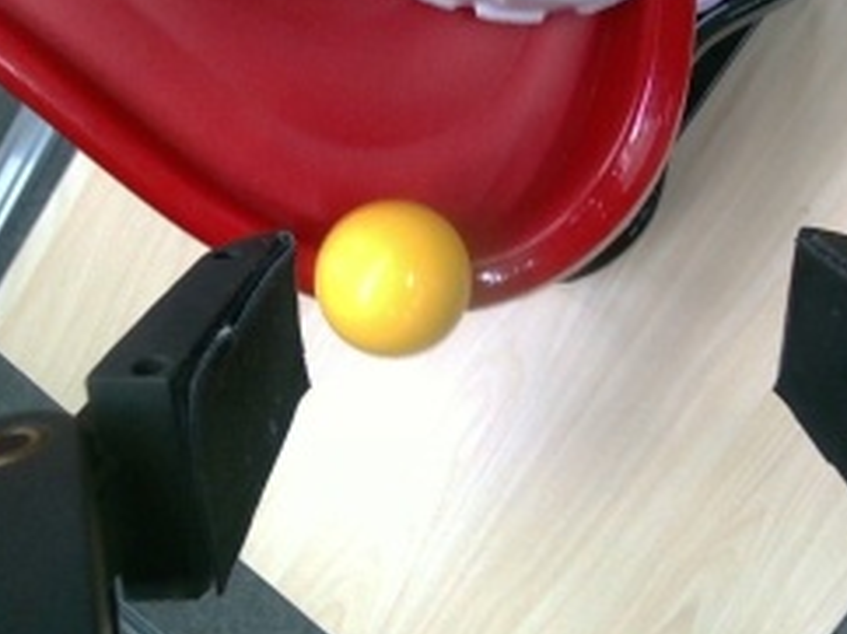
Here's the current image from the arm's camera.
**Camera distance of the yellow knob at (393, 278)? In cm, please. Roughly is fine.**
about 14 centimeters

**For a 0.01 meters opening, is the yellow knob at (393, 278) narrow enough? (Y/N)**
N

